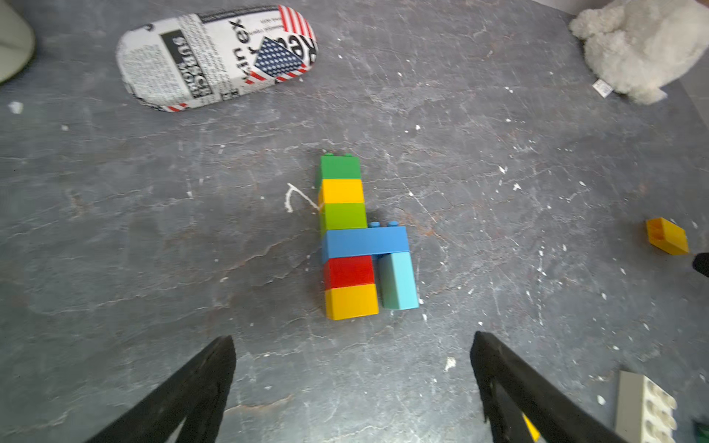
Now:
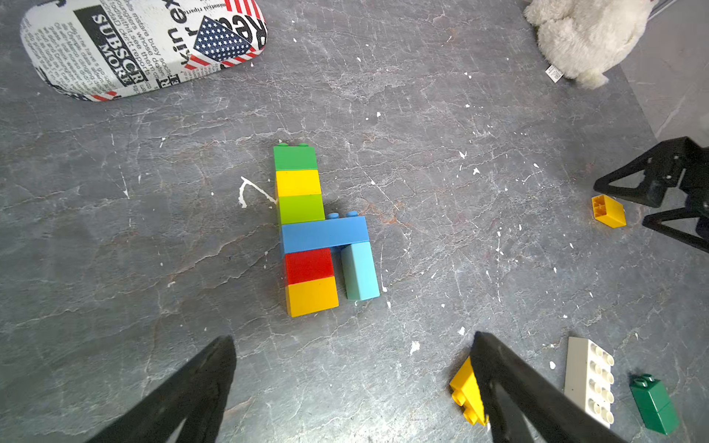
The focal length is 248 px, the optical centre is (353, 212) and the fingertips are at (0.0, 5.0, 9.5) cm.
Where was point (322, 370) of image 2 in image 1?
[357, 376]
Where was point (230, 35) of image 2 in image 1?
[285, 53]
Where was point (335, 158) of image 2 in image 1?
[375, 169]
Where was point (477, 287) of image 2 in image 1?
[516, 307]
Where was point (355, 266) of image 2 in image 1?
[394, 276]
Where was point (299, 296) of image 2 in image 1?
[340, 300]
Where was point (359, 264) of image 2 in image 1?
[399, 274]
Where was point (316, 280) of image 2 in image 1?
[357, 286]
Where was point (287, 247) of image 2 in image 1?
[331, 252]
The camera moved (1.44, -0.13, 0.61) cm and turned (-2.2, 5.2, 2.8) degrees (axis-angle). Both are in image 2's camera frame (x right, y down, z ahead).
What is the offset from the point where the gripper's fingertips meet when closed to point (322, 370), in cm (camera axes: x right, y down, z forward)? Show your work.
Match in image 1: (357, 376)
Lens distortion: small
Without the rotation = (357, 376) rotated by (2.2, -5.2, -2.8) degrees = (342, 363)
Disparity in x = 342 - 322 = 20 px
Pixels from centre = 342 - 353 = -11 px
Depth = (focal length * move right - pixels from centre * move ahead) / disparity = (248 * 1.44 - (-11) * 0.61) / 20 = (357.12 - (-6.71)) / 20 = 363.83 / 20 = 18.2 cm
Right of the camera ≈ -2.3 cm
Down from the camera ≈ 10.9 cm
From the fingertips = (right, down, depth) - fingertips = (-2.3, 10.9, 18.2) - (0.0, 5.0, 9.5) = (-2.3, 5.9, 8.7) cm
Would closing now pinch that exact spot? no
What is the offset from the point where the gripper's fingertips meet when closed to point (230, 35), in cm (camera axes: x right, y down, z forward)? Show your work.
Match in image 1: (285, 53)
Lens distortion: small, but non-square pixels can throw off triangulation
Depth ≈ 20.3 cm
Right of the camera ≈ -10.1 cm
Down from the camera ≈ -13.5 cm
From the fingertips = (right, down, depth) - fingertips = (-10.1, -13.5, 20.3) - (0.0, 5.0, 9.5) = (-10.1, -18.5, 10.8) cm
Would closing now pinch that exact spot? no
